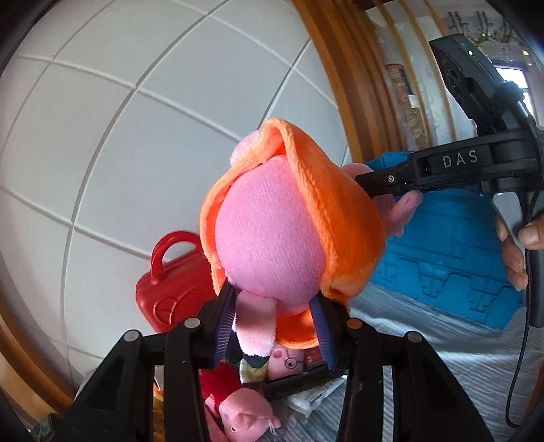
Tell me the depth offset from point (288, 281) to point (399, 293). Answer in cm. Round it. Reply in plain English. Around 36 cm, I think.
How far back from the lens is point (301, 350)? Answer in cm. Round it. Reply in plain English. Around 36 cm.
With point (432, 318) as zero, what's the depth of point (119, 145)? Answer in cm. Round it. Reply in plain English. By about 8 cm.
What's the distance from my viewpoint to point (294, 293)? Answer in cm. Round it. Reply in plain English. Somewhere near 10 cm.
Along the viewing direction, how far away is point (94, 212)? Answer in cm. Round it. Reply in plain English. 41 cm from the camera.
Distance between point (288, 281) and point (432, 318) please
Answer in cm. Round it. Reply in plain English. It comes to 47 cm.
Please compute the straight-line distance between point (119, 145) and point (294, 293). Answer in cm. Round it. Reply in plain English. Roughly 59 cm in a straight line.
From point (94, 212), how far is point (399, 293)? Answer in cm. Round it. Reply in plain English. They're about 84 cm apart.
